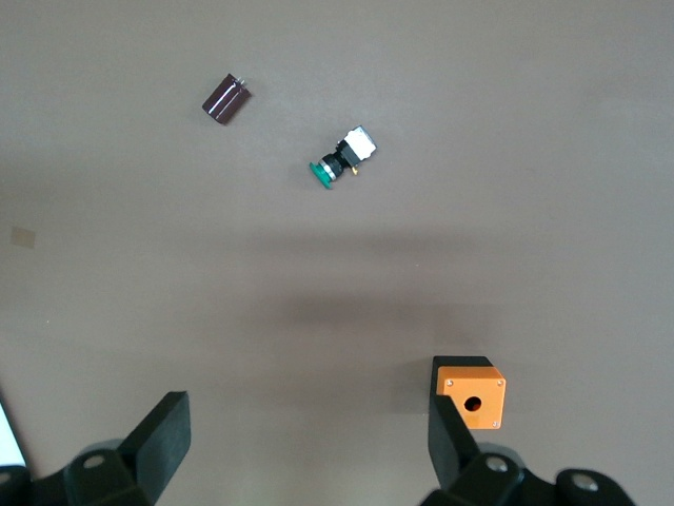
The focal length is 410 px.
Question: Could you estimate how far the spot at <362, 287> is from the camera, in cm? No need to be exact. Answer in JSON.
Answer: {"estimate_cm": 54}

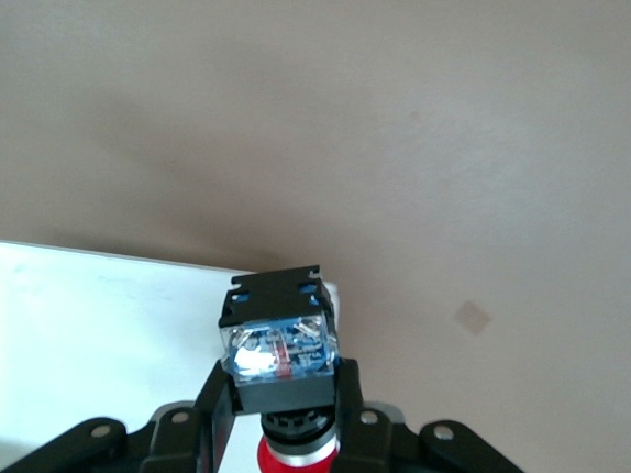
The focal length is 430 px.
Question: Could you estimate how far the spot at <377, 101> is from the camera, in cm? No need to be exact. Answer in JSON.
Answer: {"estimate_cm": 40}

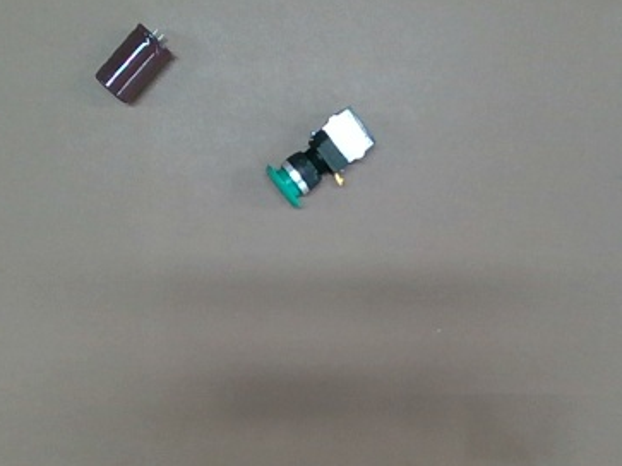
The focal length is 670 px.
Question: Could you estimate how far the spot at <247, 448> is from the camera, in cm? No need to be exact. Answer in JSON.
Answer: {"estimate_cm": 54}

